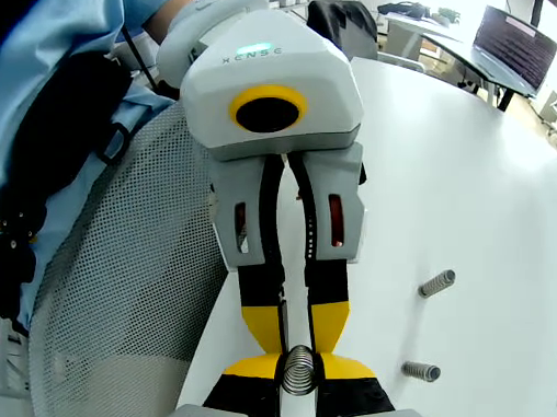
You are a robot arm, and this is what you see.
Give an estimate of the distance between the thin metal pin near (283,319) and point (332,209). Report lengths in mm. 65 mm.
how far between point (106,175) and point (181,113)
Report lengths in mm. 99 mm.
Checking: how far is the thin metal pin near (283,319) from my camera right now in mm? 116 mm.
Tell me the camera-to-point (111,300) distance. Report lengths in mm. 185 mm.
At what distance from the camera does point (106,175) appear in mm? 178 mm.
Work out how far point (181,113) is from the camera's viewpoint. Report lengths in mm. 218 mm.
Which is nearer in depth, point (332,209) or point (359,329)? Point (332,209).
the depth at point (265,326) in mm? 113 mm.
